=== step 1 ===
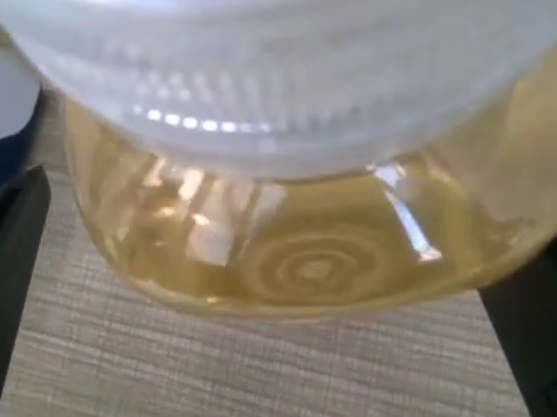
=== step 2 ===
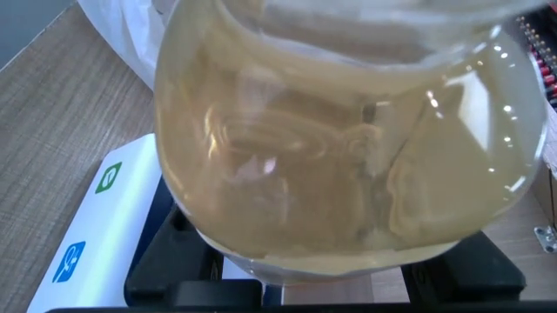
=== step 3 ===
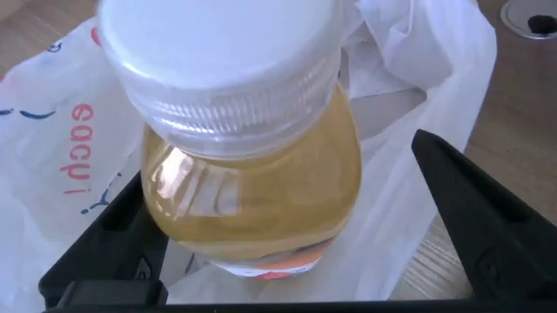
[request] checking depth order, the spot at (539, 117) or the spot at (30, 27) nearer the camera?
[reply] spot at (539, 117)
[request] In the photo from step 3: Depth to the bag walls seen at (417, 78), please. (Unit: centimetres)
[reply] 22.4
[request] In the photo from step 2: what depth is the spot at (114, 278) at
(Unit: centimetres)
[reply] 11.1
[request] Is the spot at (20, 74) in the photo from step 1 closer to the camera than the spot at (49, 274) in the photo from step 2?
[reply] no
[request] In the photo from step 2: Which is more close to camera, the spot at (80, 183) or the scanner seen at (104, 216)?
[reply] scanner seen at (104, 216)
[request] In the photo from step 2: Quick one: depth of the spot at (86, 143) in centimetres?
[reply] 17.4
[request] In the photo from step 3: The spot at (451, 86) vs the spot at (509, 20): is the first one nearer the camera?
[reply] yes
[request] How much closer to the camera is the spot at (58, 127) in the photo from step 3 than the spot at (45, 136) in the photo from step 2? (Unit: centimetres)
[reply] 3.5
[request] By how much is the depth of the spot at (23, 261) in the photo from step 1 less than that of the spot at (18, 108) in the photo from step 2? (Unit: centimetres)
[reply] 5.7
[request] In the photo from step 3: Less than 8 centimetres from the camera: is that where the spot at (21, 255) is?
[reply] no
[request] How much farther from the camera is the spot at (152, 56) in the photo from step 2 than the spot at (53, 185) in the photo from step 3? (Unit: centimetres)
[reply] 4.2
